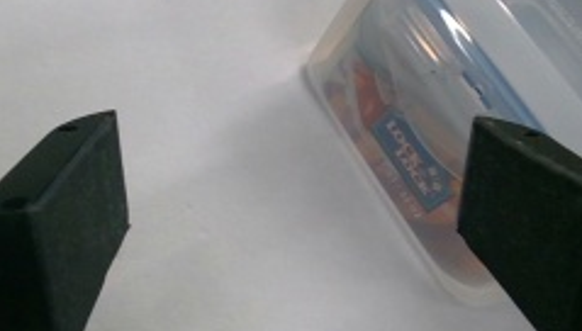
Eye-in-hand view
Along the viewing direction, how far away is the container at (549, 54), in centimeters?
16.1 cm
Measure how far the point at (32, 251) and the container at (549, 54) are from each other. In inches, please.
5.9 in
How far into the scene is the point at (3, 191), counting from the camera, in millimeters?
73 mm
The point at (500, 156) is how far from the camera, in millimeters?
100 mm
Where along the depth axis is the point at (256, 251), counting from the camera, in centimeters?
16.4 cm
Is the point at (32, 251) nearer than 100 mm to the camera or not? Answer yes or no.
Yes
